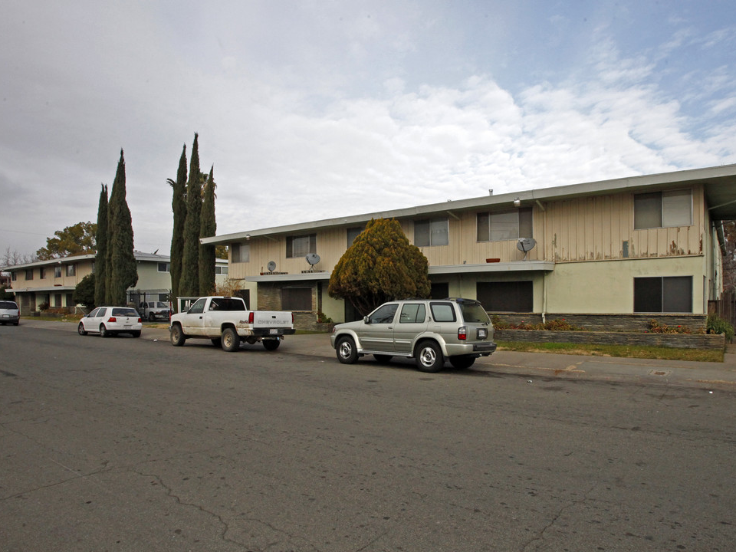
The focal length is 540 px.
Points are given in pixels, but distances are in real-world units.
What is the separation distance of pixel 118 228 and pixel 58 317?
37.3 feet

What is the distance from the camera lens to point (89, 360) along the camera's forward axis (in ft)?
48.4

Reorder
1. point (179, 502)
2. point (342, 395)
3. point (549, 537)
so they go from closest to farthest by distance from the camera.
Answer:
point (549, 537) → point (179, 502) → point (342, 395)

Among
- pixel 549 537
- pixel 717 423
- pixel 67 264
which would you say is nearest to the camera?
pixel 549 537

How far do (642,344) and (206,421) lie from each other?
13105mm

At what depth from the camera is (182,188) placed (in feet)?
118

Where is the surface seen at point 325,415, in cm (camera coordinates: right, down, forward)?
(-61, 199, 777)

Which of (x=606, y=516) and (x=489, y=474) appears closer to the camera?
(x=606, y=516)

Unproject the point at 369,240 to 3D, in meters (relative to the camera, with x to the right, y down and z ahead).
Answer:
(0.04, -1.30, 19.74)

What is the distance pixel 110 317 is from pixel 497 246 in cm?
1755

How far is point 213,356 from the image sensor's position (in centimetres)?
1616

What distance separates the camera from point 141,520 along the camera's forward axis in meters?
4.17

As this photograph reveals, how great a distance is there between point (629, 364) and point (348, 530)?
10.9 m

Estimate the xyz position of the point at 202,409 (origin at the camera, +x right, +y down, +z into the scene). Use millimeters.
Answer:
(-2478, 1998, 8130)

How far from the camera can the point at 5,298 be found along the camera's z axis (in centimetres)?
6128

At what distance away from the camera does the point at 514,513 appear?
422 cm

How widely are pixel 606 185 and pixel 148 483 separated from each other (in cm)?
1625

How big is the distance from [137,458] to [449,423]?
12.5ft

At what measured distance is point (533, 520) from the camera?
13.4ft

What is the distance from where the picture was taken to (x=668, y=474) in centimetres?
514

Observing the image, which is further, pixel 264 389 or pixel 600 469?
pixel 264 389

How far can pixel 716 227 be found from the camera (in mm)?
23314

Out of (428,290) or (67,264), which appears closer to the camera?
(428,290)
